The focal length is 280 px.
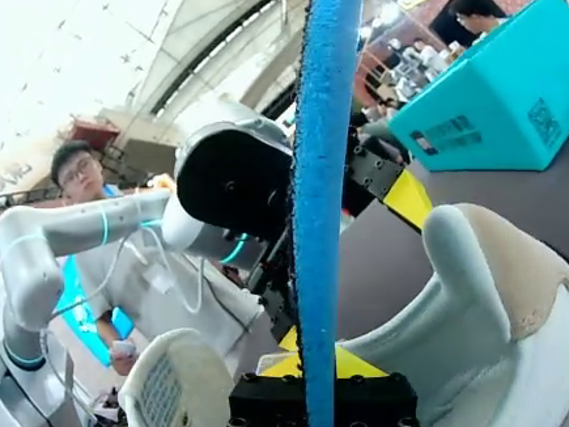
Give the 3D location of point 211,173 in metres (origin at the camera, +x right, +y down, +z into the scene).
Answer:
(-0.047, -0.026, 0.170)

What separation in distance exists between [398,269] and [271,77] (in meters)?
7.423

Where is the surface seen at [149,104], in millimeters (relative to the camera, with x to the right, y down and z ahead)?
(-3170, -2578, 5506)

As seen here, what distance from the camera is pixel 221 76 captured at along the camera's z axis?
617.5cm

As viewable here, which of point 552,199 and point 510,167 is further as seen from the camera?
point 510,167

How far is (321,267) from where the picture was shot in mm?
50

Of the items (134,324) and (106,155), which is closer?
(134,324)

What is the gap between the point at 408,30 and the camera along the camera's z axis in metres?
4.769

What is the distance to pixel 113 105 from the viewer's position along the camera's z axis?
189.31 inches

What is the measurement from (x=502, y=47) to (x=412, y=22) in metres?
6.558

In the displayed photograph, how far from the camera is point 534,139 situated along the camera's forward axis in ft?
0.609

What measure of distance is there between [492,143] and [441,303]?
0.284 meters

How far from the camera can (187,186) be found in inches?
6.59

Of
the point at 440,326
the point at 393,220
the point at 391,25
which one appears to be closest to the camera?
the point at 440,326

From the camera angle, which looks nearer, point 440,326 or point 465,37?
point 440,326

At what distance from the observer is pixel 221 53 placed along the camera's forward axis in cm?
563.9

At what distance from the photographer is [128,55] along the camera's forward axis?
4209 millimetres

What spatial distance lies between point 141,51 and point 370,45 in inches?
201.40

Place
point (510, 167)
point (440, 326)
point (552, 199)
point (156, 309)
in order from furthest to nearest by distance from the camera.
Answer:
point (156, 309), point (510, 167), point (552, 199), point (440, 326)

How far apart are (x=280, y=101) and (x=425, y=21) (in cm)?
422.8

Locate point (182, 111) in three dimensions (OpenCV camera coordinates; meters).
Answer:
(-2.595, -2.563, 6.264)

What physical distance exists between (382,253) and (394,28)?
671.5 cm

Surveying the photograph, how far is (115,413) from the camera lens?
1413 mm
